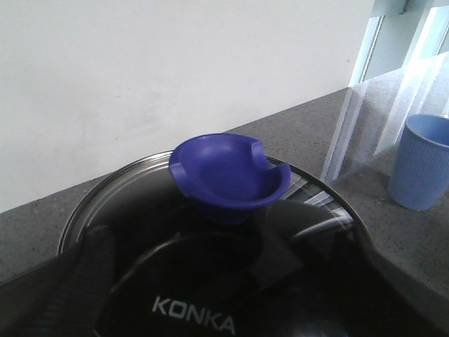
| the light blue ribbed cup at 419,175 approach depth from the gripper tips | 0.27 metres |
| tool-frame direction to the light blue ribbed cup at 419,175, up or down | down |
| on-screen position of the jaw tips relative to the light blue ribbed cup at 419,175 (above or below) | below |
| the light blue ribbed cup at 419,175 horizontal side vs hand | right |
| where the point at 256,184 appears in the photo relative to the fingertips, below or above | above |
